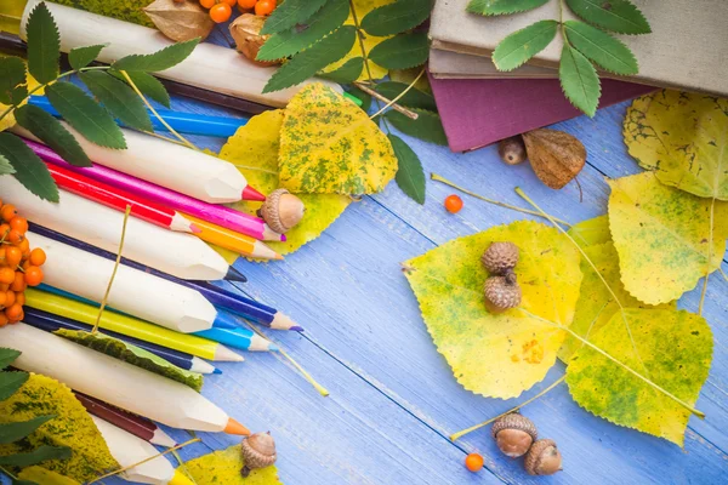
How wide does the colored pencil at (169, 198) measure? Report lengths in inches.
0.3 inches.

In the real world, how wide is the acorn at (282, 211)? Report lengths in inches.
0.8 inches.

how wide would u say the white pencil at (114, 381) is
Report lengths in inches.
0.8 inches.

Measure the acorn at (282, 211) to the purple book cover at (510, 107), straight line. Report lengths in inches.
4.7 inches.

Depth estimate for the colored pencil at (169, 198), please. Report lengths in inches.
22.3 inches.

